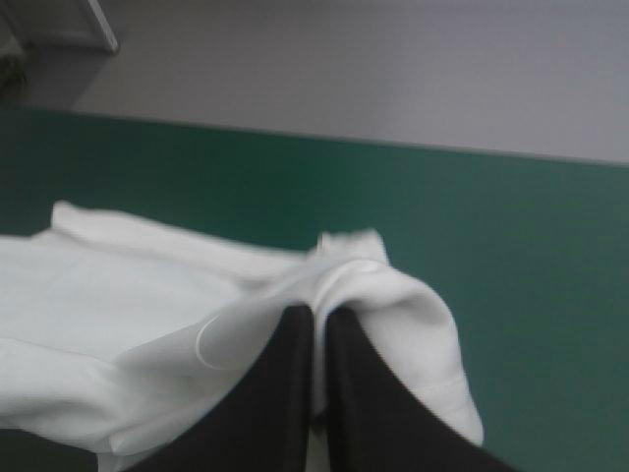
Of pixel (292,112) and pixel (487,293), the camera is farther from pixel (292,112).
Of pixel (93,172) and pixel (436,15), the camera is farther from pixel (436,15).
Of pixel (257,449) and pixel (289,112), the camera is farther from pixel (289,112).
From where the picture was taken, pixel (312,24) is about 7.1ft away.
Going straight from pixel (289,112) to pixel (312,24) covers 1.9ft.
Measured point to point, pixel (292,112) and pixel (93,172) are 3.8ft apart.
